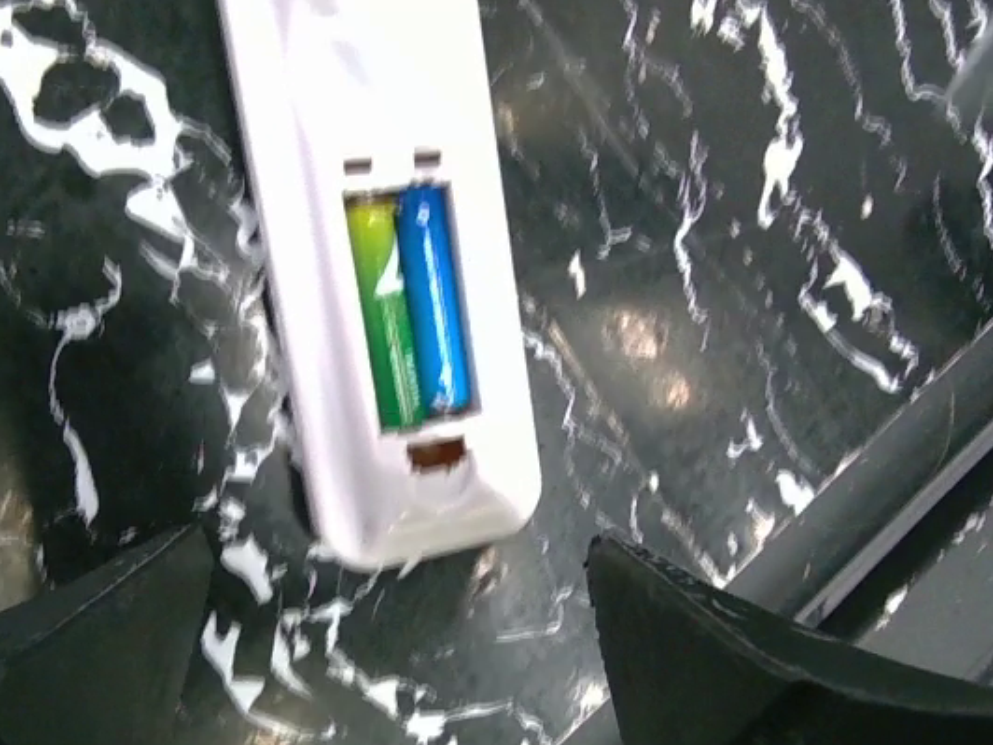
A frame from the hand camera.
What would the blue battery seen at (422, 211) measure tip to tip?
4.4 cm
Please compute the straight-line distance between the green battery seen at (372, 215) and the blue battery seen at (422, 211).
1.0 cm
